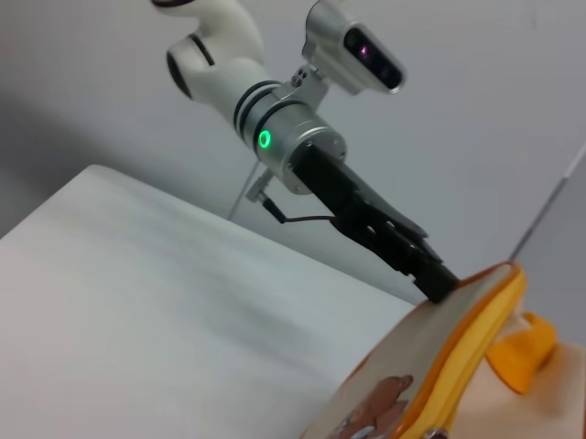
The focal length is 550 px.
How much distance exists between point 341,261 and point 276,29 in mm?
346

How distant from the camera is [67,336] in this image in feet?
1.402

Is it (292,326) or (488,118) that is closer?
(292,326)

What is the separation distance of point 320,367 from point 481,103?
1.443 feet

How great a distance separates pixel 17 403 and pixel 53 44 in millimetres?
501

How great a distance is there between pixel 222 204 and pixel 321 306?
213 mm

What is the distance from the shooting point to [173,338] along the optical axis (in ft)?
1.579

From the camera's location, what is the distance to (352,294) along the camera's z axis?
77.7 cm

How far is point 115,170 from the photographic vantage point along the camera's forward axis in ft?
2.487

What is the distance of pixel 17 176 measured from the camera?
751 millimetres

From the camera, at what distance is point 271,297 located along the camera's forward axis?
629 mm

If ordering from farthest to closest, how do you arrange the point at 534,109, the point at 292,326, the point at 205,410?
1. the point at 534,109
2. the point at 292,326
3. the point at 205,410

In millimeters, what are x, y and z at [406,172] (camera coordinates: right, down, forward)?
(155, -70, 798)

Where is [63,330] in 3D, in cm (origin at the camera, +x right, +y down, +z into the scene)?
(-18.1, 8.5, 43.1)

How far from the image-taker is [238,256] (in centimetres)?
68.7

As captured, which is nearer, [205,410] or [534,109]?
[205,410]

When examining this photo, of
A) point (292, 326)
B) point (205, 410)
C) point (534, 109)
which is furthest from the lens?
point (534, 109)

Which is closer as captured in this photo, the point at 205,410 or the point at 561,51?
the point at 205,410

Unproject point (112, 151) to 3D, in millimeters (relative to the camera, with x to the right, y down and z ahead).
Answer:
(-251, -93, 748)

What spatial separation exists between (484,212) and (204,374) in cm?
52.4

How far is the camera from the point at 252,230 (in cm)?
80.7

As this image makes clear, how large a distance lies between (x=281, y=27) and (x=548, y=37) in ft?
1.156

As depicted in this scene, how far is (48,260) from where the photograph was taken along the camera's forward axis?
1.628 ft
